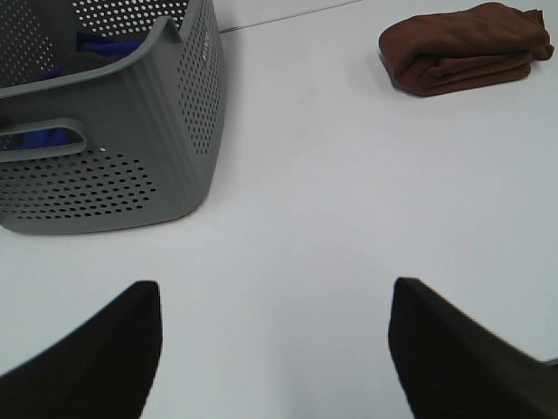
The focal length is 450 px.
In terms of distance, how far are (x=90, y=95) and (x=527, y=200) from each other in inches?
15.48

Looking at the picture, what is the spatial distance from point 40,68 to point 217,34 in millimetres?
242

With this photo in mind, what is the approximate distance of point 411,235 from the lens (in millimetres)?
421

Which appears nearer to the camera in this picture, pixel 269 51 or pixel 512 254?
pixel 512 254

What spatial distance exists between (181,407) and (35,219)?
24.2 cm

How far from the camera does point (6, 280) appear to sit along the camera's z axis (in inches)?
17.77

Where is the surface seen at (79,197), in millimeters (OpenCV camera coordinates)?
(-188, -11, 420)

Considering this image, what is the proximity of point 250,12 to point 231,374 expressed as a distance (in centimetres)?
56.9

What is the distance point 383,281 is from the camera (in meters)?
0.40

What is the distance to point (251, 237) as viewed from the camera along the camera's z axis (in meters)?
0.44

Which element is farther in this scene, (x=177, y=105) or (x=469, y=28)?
(x=469, y=28)

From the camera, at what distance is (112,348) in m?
0.09

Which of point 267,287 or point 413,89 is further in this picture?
point 413,89

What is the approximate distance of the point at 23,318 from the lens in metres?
0.42

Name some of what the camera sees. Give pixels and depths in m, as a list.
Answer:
- towel (465, 47): 0.504 m
- basket (122, 149): 0.375 m

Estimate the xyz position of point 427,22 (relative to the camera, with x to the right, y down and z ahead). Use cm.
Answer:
(17.6, -22.2, 52.8)

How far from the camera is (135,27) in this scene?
2.170 ft

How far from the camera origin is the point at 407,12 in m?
0.65
